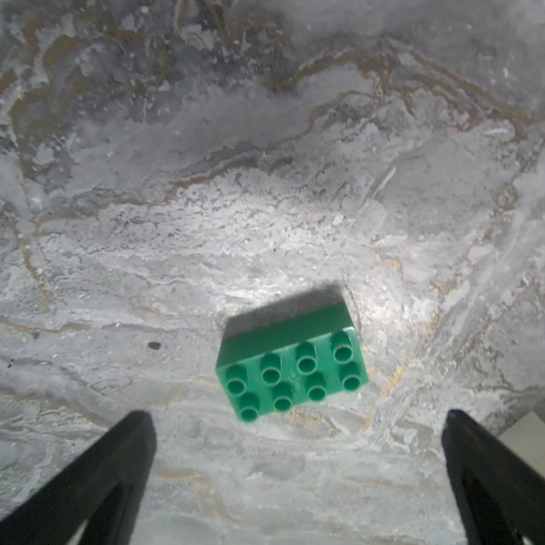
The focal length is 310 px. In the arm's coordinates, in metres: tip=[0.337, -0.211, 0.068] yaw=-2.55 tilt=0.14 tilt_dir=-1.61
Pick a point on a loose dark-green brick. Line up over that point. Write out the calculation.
Loose dark-green brick: pixel (292, 367)
Going straight down, the gripper lands at: (291, 345)
Error right in the image: about 0.000 m
Error up in the image: about -0.011 m
Image right, in the arm's axes = (cos(yaw), sin(yaw)) = (cos(-2.55), sin(-2.55)) = (-0.830, -0.558)
Image up, in the arm's axes = (-sin(yaw), cos(yaw)) = (0.558, -0.830)
Move = error right * image right + error up * image up = 0.000 * (-0.830, -0.558) + (-0.011) * (0.558, -0.830) = (-0.006, 0.009) m
Goal = tip + move = (0.337, -0.211) + (-0.006, 0.009) = (0.331, -0.202) m
Length of the move = sqrt((-0.006)^2 + 0.009^2) = 0.011 m
Already lined up (within 0.02 m)? 0.011 < 0.02, so yes
